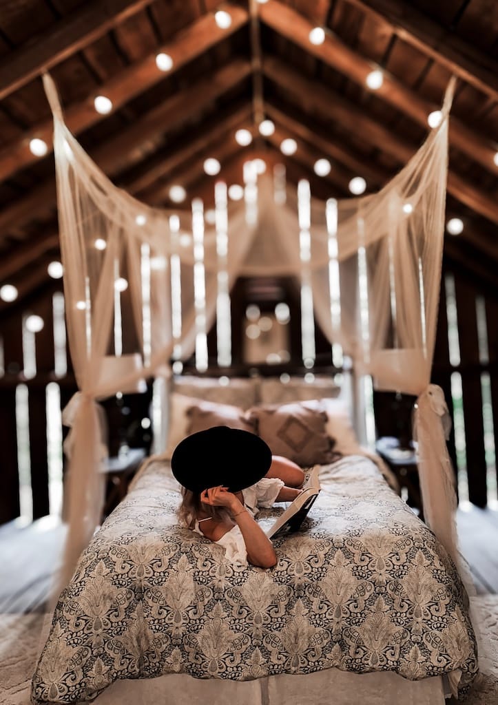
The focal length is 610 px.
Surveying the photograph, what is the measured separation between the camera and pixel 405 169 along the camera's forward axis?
9.35 feet

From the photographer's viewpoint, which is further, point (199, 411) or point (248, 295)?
point (248, 295)

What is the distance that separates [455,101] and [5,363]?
12.2 feet

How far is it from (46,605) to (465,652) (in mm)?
2096

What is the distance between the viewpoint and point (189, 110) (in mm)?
3652

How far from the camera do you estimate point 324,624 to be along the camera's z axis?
2039mm

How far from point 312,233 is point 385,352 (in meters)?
1.02

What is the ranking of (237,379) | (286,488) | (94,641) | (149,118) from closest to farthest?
(94,641) < (286,488) < (149,118) < (237,379)

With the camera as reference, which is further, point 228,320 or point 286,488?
point 228,320

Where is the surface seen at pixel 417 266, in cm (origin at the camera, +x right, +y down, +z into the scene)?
(78, -40, 282)

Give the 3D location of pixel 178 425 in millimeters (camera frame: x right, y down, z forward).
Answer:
(-445, 465, 3893)

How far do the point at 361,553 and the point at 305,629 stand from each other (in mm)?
319

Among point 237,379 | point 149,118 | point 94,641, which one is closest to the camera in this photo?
point 94,641

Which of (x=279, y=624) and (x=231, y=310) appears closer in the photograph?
(x=279, y=624)

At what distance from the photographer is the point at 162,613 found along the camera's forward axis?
2061 mm

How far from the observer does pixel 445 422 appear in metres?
2.85

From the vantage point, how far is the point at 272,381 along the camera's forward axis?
418cm

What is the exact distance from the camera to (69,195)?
269 centimetres

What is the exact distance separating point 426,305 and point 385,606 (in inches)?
51.2

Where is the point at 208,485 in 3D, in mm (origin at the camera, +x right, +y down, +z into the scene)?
(-150, 489, 2266)

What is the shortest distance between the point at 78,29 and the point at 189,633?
2.47 m

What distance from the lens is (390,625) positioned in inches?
80.2

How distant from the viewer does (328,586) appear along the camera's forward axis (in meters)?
2.08
